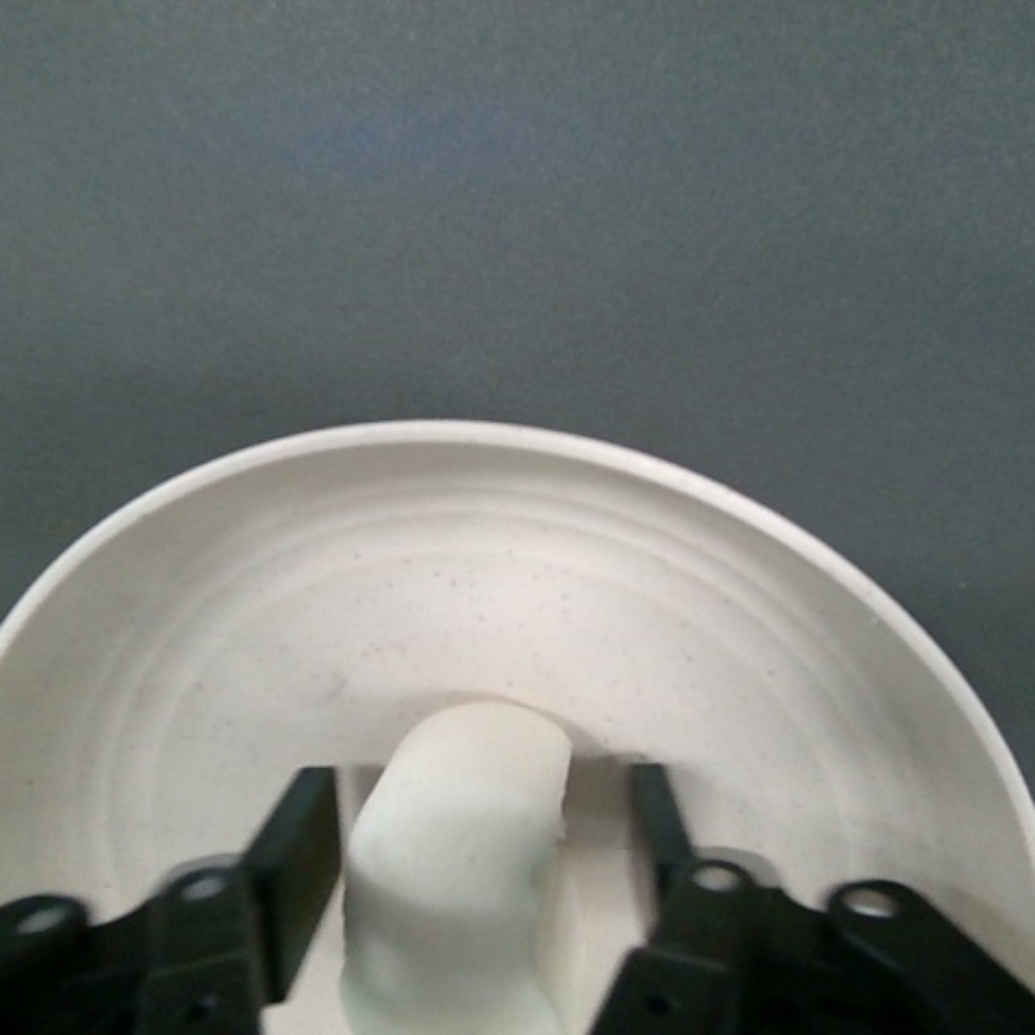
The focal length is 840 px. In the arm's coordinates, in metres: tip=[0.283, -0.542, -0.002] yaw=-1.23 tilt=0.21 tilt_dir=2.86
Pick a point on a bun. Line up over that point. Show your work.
Bun: at (456, 861)
Where the gripper would land: (484, 842)
Error right in the picture ≈ 0.001 m
Error up in the picture ≈ 0.019 m, after correcting for the viewing angle (in raw pixels, the point is below the landing spot)
Picture right, in the arm's axes = (cos(yaw), sin(yaw)) = (cos(-1.23), sin(-1.23)) = (0.334, -0.942)
Picture up, in the arm's axes = (-sin(yaw), cos(yaw)) = (0.942, 0.334)
Move = error right * picture right + error up * picture up = 0.001 * (0.334, -0.942) + 0.019 * (0.942, 0.334) = (0.018, 0.005) m
Goal = tip + move = (0.283, -0.542) + (0.018, 0.005) = (0.301, -0.537) m
Distance to move = sqrt(0.018^2 + 0.005^2) = 0.019 m
Lined up before the move (within 0.02 m)? 0.019 < 0.02, so yes
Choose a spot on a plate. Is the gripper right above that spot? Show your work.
Plate: at (488, 563)
Where the gripper would land: (484, 842)
Error right in the picture ≈ 0.002 m
Error up in the picture ≈ 0.057 m
Picture right, in the arm's axes = (cos(yaw), sin(yaw)) = (cos(-1.23), sin(-1.23)) = (0.334, -0.942)
Picture up, in the arm's axes = (-sin(yaw), cos(yaw)) = (0.942, 0.334)
Move = error right * picture right + error up * picture up = 0.002 * (0.334, -0.942) + 0.057 * (0.942, 0.334) = (0.054, 0.017) m
Goal = tip + move = (0.283, -0.542) + (0.054, 0.017) = (0.337, -0.525) m
Distance to move = sqrt(0.054^2 + 0.017^2) = 0.057 m
Lined up (within 0.02 m)? 0.057 >= 0.02, so no
